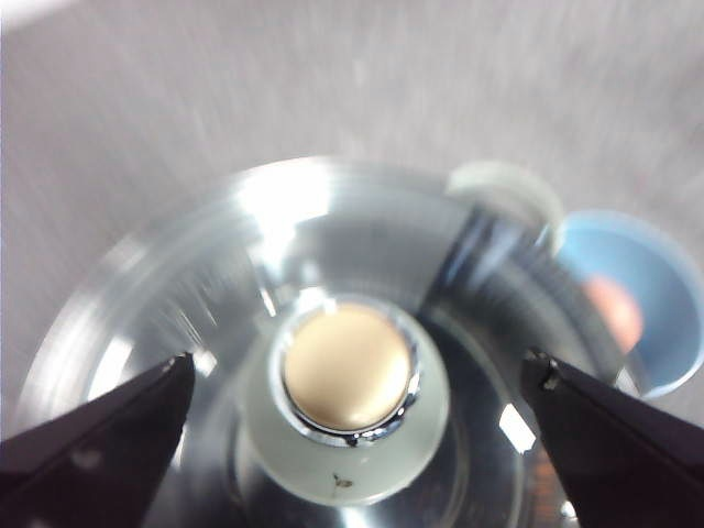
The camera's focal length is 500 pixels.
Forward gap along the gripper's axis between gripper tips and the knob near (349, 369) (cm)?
1.4 cm ahead.
